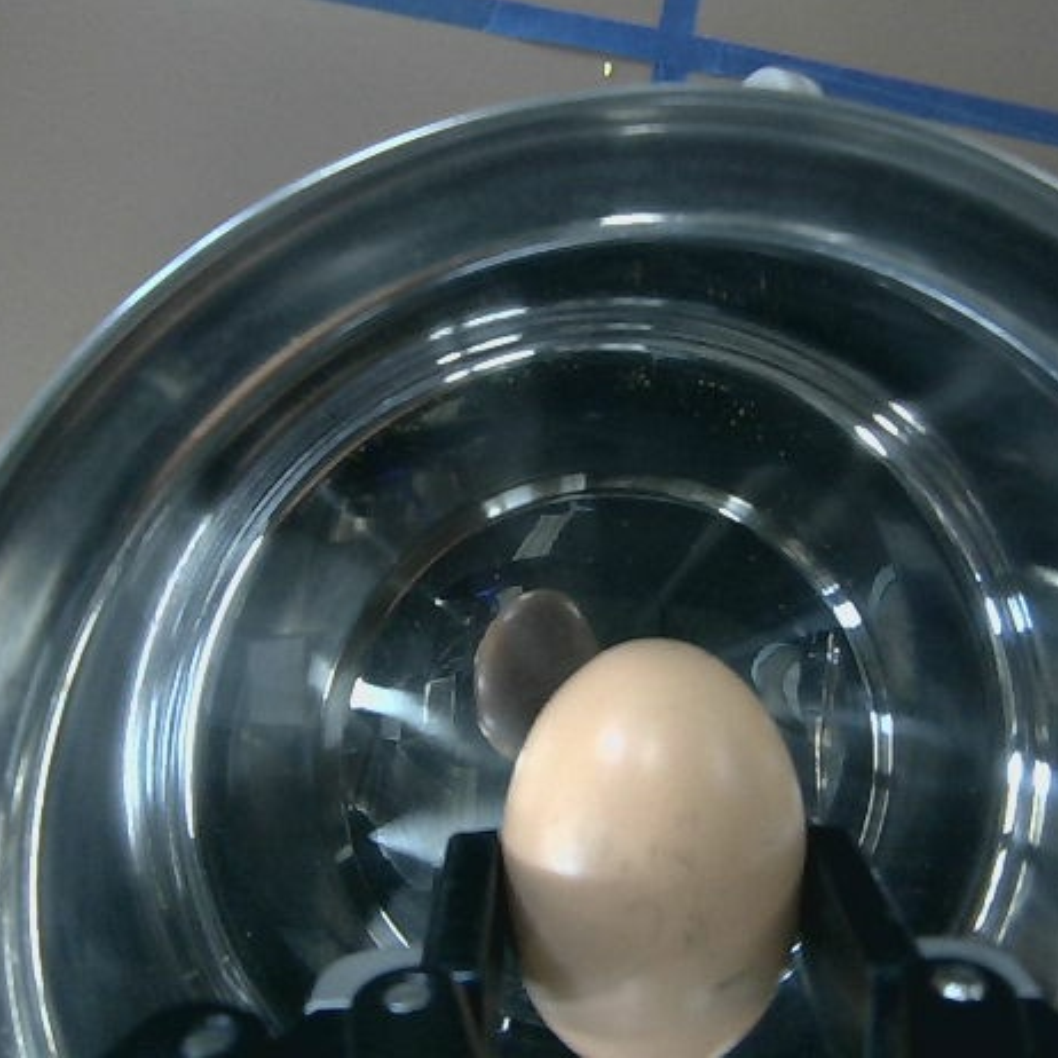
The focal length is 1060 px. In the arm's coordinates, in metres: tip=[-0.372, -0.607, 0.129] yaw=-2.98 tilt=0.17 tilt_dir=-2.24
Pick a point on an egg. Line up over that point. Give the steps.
Egg: pixel (653, 816)
Going straight down, the gripper lands at: (646, 892)
Offset right in the image ≈ -0.003 m
Offset up in the image ≈ 0.018 m
Image right, in the arm's axes = (cos(yaw), sin(yaw)) = (cos(-2.98), sin(-2.98)) = (-0.987, -0.161)
Image up, in the arm's axes = (-sin(yaw), cos(yaw)) = (0.161, -0.987)
Move = offset right × image right + offset up × image up = -0.003 × (-0.987, -0.161) + 0.018 × (0.161, -0.987) = (0.006, -0.017) m
Goal = tip + move = (-0.372, -0.607) + (0.006, -0.017) = (-0.366, -0.624) m
Length of the move = √(0.006² + (-0.017)²) = 0.018 m
Lined up before the move (within 0.02 m)? 0.018 < 0.02, so yes
